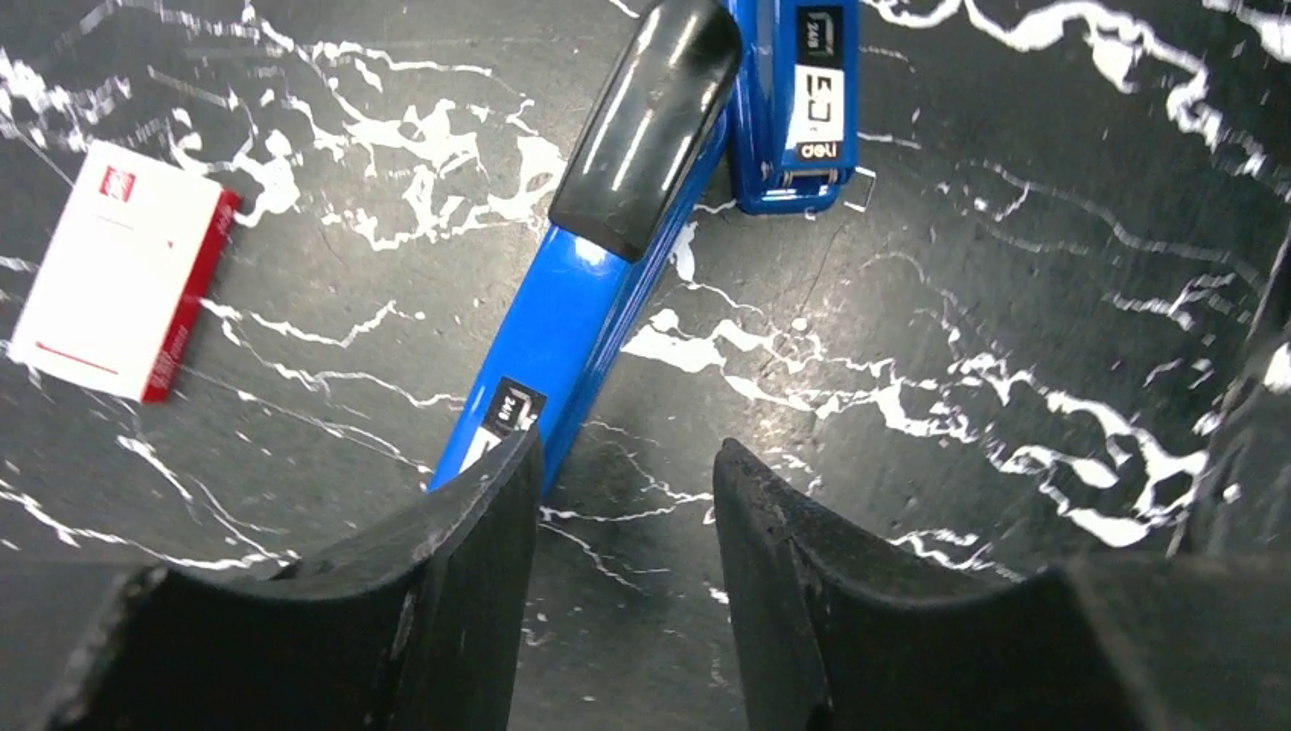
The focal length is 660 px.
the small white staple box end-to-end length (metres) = 0.07
